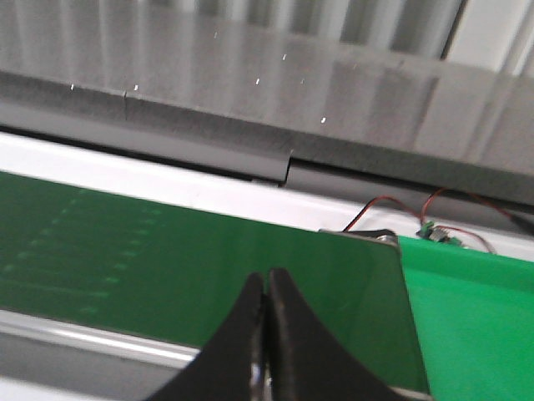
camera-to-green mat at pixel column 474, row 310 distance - 42.0 centimetres.
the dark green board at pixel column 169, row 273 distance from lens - 31.2 centimetres.
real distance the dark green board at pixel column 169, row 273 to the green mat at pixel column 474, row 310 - 30.9 centimetres.
